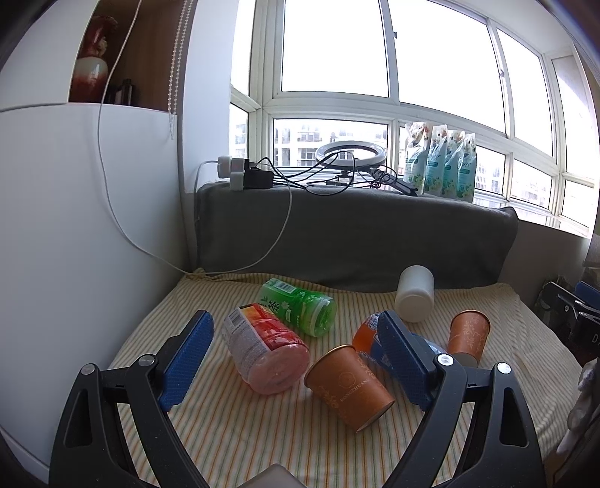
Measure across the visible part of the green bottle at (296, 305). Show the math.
Real span: about 12.6 cm
Edge pixels: (260, 290), (333, 321)
Span in pixels = sqrt((333 - 260)^2 + (321 - 290)^2) = 79 px
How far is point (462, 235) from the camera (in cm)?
43.9
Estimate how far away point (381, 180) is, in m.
0.525
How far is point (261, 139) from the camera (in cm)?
111.4
